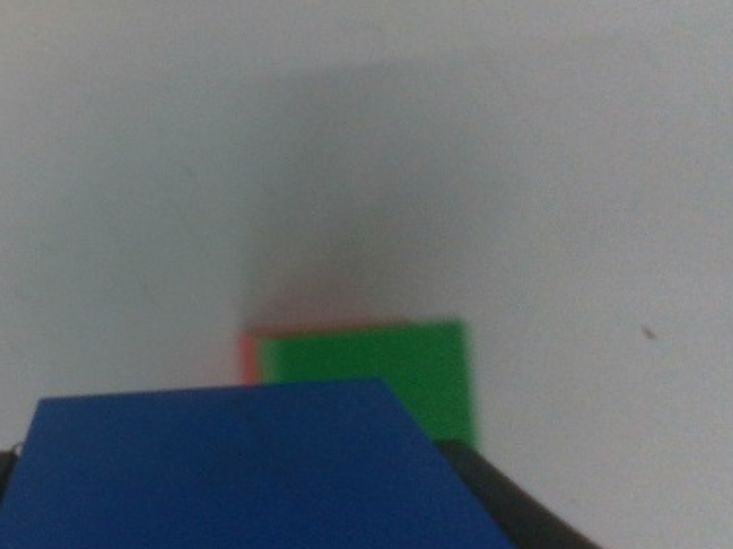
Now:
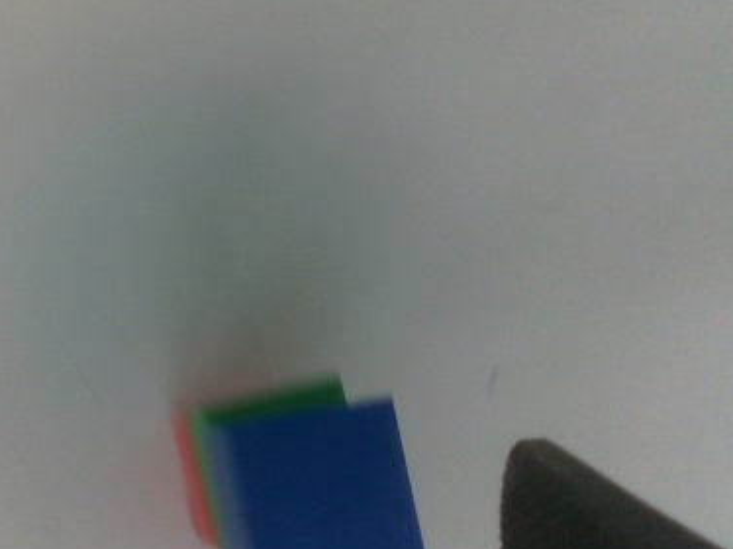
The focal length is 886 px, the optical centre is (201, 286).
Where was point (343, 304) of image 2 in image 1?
[473, 252]
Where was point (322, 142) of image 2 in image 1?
[472, 51]
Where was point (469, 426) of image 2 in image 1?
[608, 414]
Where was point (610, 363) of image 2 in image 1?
out of view
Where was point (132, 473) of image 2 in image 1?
hidden
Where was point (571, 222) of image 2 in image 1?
out of view
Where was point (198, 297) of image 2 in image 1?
[299, 225]
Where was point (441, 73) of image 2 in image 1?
out of view
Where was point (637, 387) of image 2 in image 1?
out of view
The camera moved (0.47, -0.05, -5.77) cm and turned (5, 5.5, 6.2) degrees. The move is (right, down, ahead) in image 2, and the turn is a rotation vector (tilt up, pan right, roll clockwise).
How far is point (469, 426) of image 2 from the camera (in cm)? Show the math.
In image 1: (608, 414)
Lens distortion: small
With the camera's turn undone = (608, 414) rotated by (-5, -5.5, -6.2) degrees = (529, 448)
Shift in x = 529 − 469 = 60 px
Pixels from centre = 529 − 201 = 328 px
Depth = (focal length × move right − pixels from centre × move ahead) / shift = (886 × 0.47 − 328 × (-5.77)) / 60 = (416.42 − (-1892.56)) / 60 = 2308.98 / 60 = 38.5 cm
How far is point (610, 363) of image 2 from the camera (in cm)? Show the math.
In image 1: out of view, so can't triangulate
Depth ≈ 40.4 cm
